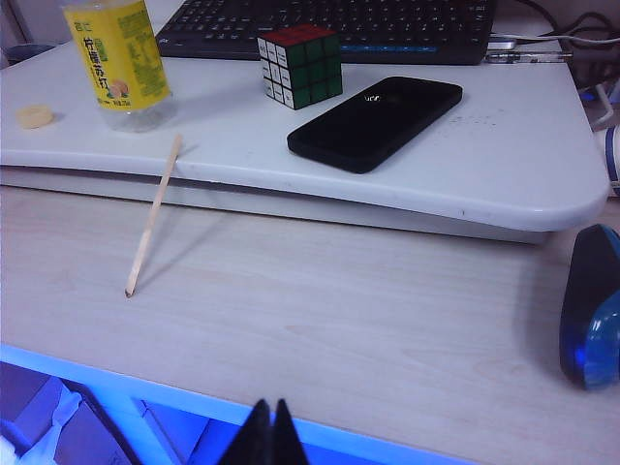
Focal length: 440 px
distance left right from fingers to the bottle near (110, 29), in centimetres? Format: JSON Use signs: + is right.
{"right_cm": -16.5}
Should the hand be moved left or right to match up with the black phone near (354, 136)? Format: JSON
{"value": "right"}
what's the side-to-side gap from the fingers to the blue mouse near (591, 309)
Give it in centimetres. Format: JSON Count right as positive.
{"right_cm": 14.1}
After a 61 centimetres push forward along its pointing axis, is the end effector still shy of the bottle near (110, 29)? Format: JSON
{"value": false}
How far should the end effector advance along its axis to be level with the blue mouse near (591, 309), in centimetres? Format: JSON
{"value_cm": 10.5}
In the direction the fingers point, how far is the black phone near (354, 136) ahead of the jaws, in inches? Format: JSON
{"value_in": 10.7}
